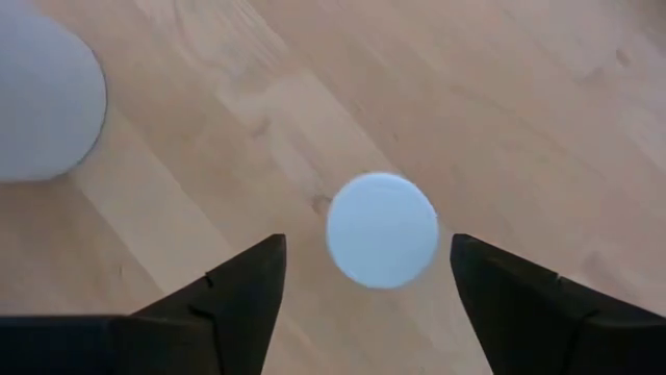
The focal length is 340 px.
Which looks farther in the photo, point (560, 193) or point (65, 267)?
point (65, 267)

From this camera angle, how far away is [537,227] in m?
0.167

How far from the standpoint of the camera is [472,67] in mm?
172

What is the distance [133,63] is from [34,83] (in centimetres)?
5.4

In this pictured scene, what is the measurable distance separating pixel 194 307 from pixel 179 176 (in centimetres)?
14.0

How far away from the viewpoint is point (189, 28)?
186mm

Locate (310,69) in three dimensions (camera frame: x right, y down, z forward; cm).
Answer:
(-1.3, -6.4, 18.0)

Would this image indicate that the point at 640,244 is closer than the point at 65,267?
Yes

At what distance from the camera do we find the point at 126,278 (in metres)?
0.184

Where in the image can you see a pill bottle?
(381, 229)

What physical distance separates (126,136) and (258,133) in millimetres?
76

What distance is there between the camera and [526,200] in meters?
0.168

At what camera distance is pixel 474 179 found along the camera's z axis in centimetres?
17.1

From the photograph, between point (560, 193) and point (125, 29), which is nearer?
point (560, 193)

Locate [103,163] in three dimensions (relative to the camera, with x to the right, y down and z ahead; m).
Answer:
(-0.130, -0.015, 0.187)

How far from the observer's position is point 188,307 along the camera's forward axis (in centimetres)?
6.0

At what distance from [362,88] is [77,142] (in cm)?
15.3

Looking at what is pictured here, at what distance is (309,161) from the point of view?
17.8 centimetres
